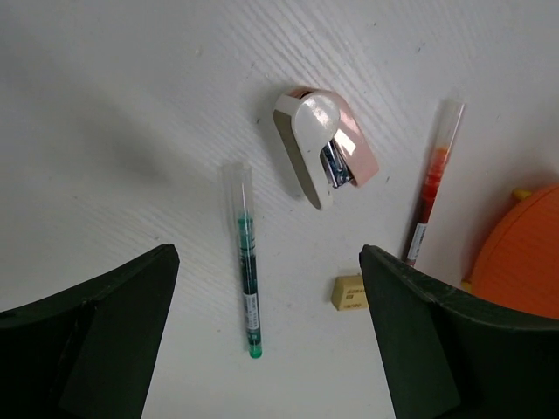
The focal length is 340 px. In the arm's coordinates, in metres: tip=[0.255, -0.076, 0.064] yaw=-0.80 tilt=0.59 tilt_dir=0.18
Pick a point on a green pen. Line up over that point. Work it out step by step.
Green pen: pixel (241, 182)
Where the gripper would land: (239, 209)
Offset right in the picture ≈ 0.002 m
Offset up in the picture ≈ 0.016 m
Picture right, in the arm's axes = (cos(yaw), sin(yaw)) = (cos(-0.80), sin(-0.80)) = (0.697, -0.717)
Picture up, in the arm's axes = (-sin(yaw), cos(yaw)) = (0.717, 0.697)
Move = offset right * picture right + offset up * picture up = 0.002 * (0.697, -0.717) + 0.016 * (0.717, 0.697) = (0.013, 0.010) m
Goal = tip + move = (0.255, -0.076) + (0.013, 0.010) = (0.268, -0.066) m
Distance to move = sqrt(0.013^2 + 0.010^2) = 0.016 m
Lined up already (within 0.02 m)? 0.016 < 0.02, so yes
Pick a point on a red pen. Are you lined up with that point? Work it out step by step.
Red pen: pixel (452, 109)
Where the gripper would land: (239, 209)
Offset right in the picture ≈ 0.141 m
Offset up in the picture ≈ 0.049 m
Picture right, in the arm's axes = (cos(yaw), sin(yaw)) = (cos(-0.80), sin(-0.80)) = (0.697, -0.717)
Picture up, in the arm's axes = (-sin(yaw), cos(yaw)) = (0.717, 0.697)
Move = offset right * picture right + offset up * picture up = 0.141 * (0.697, -0.717) + 0.049 * (0.717, 0.697) = (0.133, -0.067) m
Goal = tip + move = (0.255, -0.076) + (0.133, -0.067) = (0.388, -0.143) m
Distance to move = sqrt(0.133^2 + (-0.067)^2) = 0.149 m
Lined up (within 0.02 m)? 0.149 >= 0.02, so no
